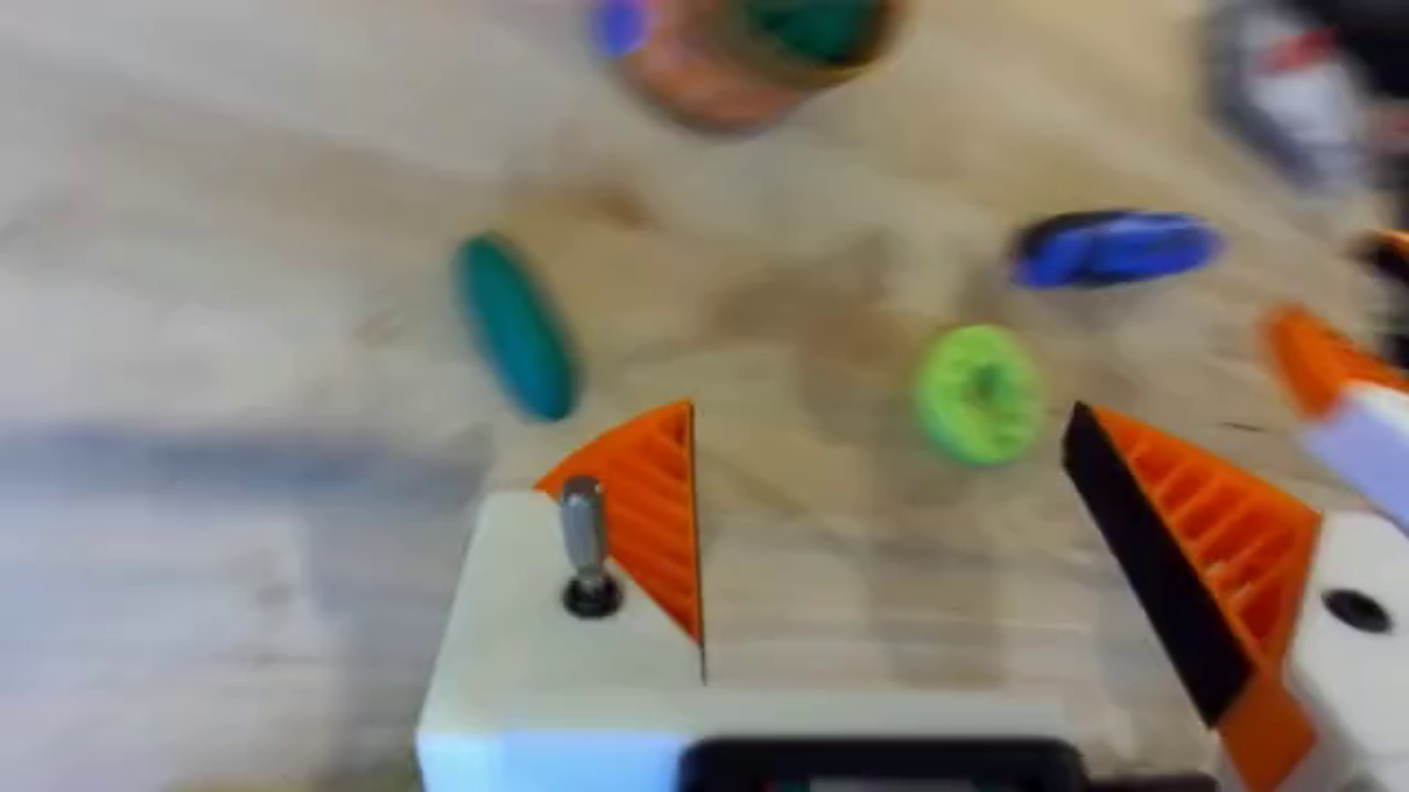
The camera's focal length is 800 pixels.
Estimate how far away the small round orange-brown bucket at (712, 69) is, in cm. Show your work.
Physical span ≈ 12.5 cm
Opposite edges: (619, 66), (866, 66)
Apparent span = 866 - 619 = 247 px
Depth = focal length * physical span / apparent span = 800 * 12.5 / 247 = 40.5 cm
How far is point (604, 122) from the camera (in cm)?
41.5
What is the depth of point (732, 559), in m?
0.424
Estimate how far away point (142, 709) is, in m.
0.296
